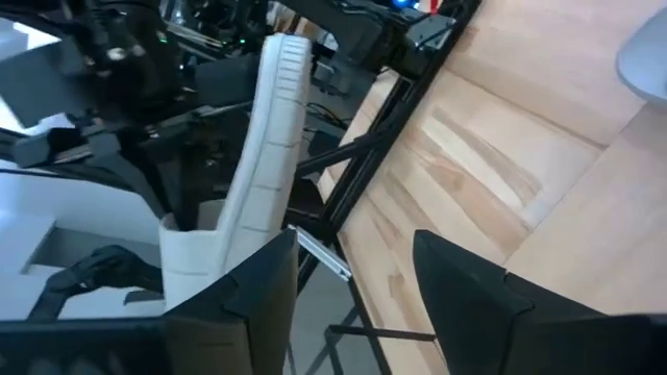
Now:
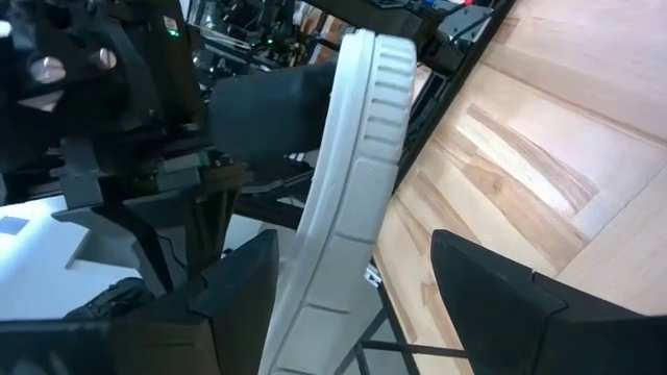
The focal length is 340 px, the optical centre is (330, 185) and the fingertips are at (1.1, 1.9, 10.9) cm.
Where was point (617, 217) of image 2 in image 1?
[555, 209]
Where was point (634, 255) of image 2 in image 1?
[566, 241]
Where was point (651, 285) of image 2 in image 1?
[579, 267]
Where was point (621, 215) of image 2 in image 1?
[558, 207]
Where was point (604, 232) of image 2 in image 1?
[544, 223]
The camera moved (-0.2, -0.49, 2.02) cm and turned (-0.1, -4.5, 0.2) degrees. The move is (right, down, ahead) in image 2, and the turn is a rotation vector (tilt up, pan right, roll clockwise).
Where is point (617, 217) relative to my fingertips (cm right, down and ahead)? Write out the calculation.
In image 1: (555, 209)
Lens distortion: small, but the parallax is too slight for a reliable depth
Depth: about 26.1 cm
Right of the camera: about 22.4 cm
Down from the camera: about 2.5 cm
Offset = (right, down, depth) - fingertips = (22.4, 2.5, 26.1) - (1.1, 1.9, 10.9) = (21.3, 0.6, 15.2) cm
Would the fingertips close on that exact spot? no
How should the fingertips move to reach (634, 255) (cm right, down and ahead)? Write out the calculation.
In image 1: (566, 241)
Lens distortion: small
Without the rotation = (566, 241) rotated by (0.1, 4.5, -0.2) degrees = (608, 243)
Shift in x = 608 - 634 = -26 px
Pixels from centre = 608 - 330 = 278 px
Depth = (focal length * move right - pixels from centre * move ahead) / shift = (340 * (-0.2) - 278 * 2.02) / (-26) = (-68 - 561.56) / (-26) = -629.56 / (-26) = 24.2 cm
Right of the camera: about 21.9 cm
Down from the camera: about 5.1 cm
Offset = (right, down, depth) - fingertips = (21.9, 5.1, 24.2) - (1.1, 1.9, 10.9) = (20.8, 3.2, 13.3) cm
Would the fingertips close on that exact spot? no
